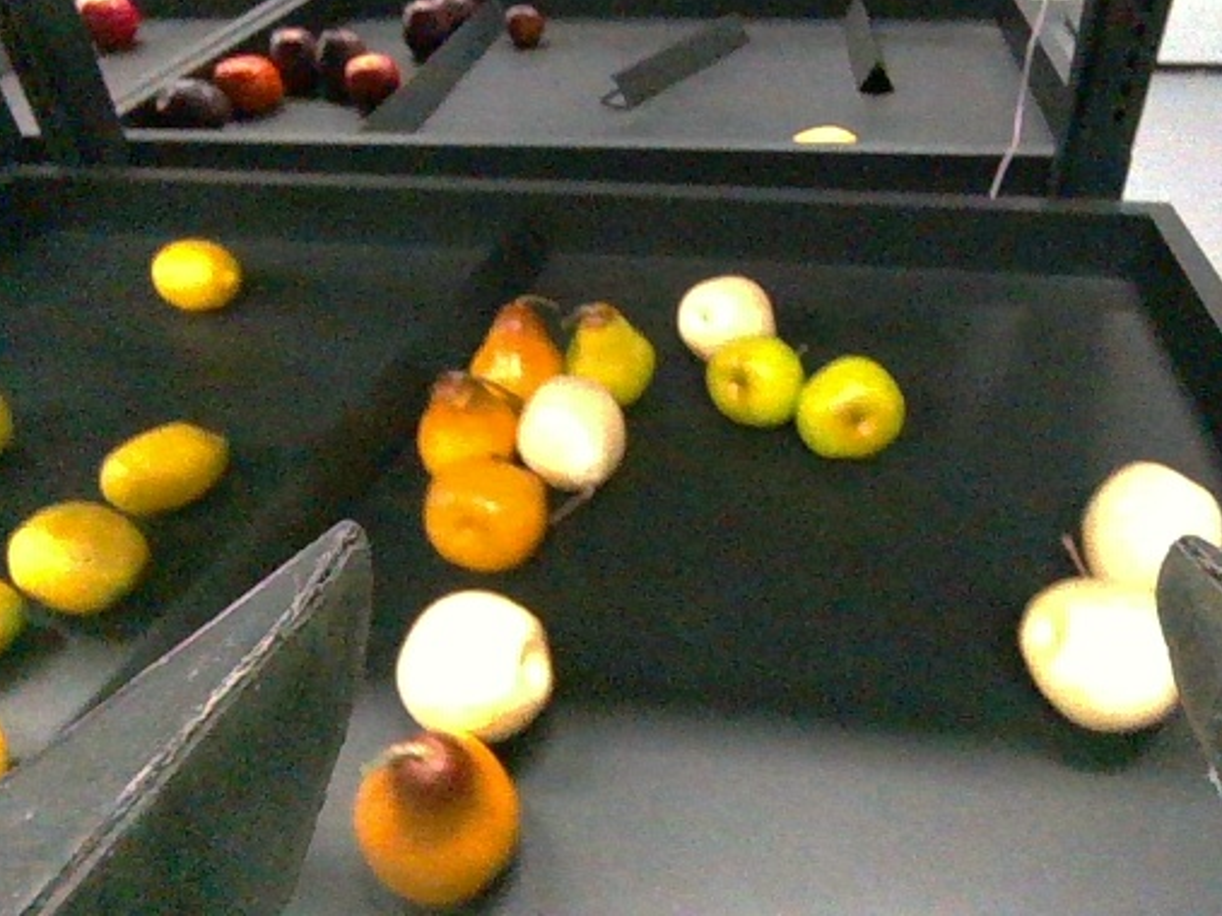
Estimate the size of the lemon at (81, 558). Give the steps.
Actual size ≈ 8.0 cm
Endpoints: (21, 528), (133, 584)
Apparent size = √((133 - 21)² + (584 - 528)²) = 125 px
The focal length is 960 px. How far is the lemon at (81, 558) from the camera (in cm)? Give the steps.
Distance = focal length · actual size / apparent size = 960 · 8.0 / 125 = 61.4 cm
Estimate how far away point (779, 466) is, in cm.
72.5
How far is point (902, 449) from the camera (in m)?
0.736
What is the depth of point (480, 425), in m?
0.705
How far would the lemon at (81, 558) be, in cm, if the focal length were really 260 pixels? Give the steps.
Distance = focal length · actual size / apparent size = 260 · 8.0 / 125 = 16.6 cm
